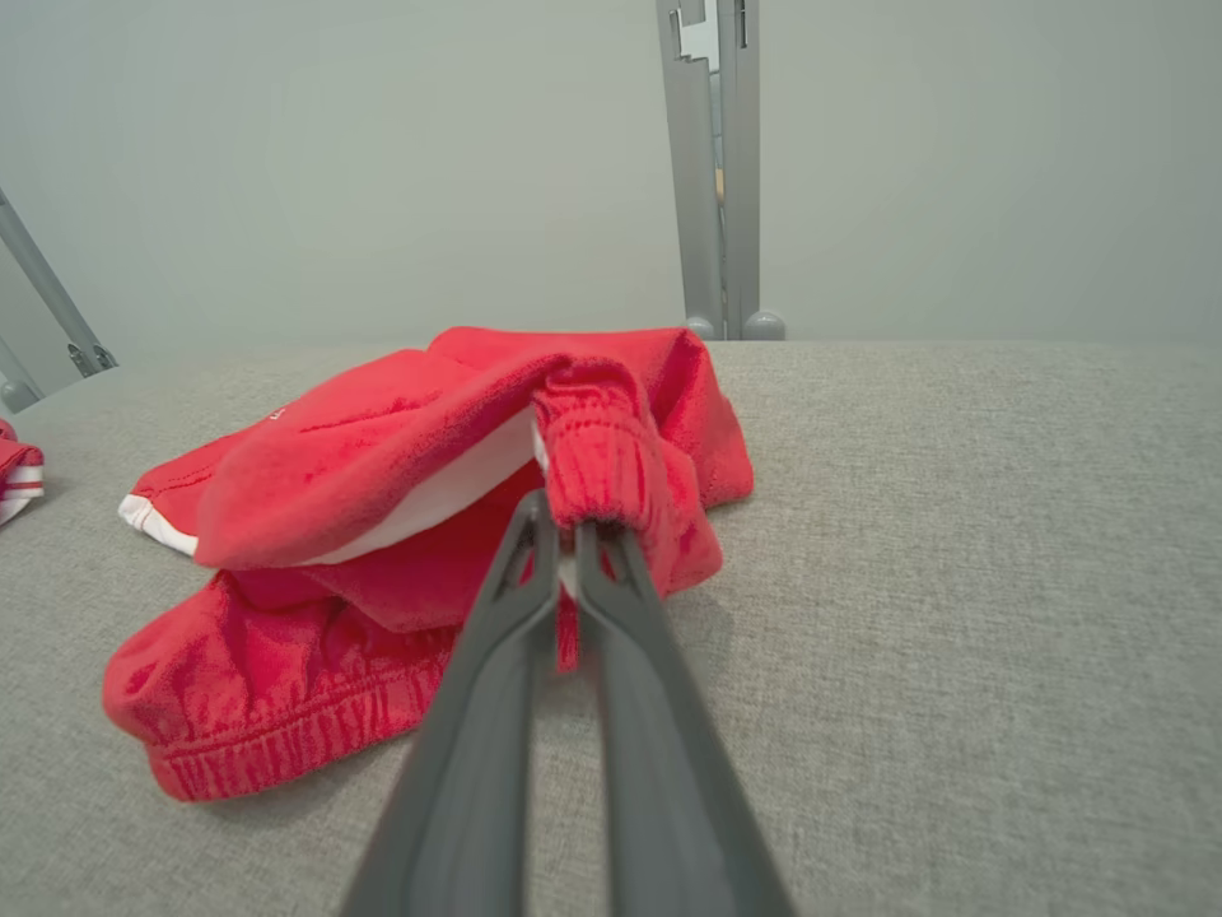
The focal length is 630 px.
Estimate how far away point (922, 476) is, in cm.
21.3
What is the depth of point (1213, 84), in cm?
39.9
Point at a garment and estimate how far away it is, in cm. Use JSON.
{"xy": [344, 504], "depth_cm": 12.6}
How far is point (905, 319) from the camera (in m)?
0.569
